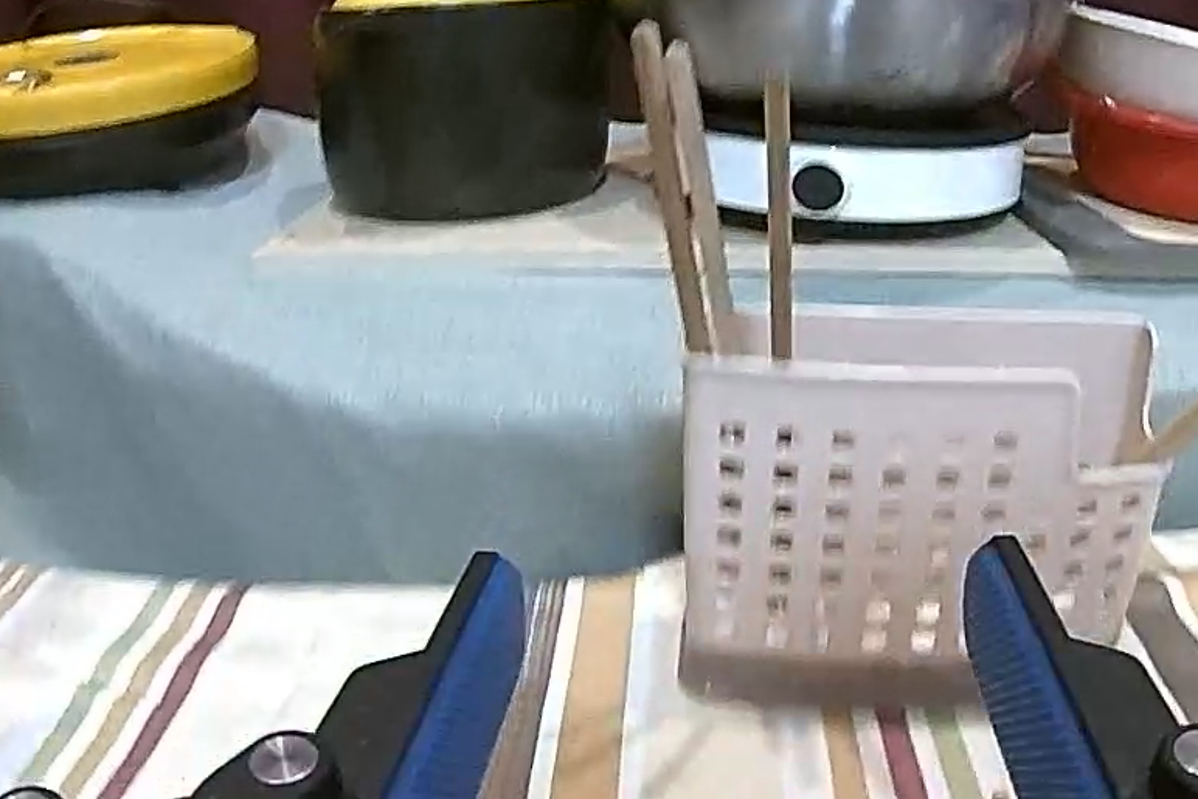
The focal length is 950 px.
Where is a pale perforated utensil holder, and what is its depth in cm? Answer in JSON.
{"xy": [846, 475], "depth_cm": 33.0}
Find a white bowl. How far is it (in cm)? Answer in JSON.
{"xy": [1164, 69], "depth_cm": 57.0}
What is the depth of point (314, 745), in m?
0.077
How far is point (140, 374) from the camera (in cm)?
47.8
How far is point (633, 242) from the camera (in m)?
0.580
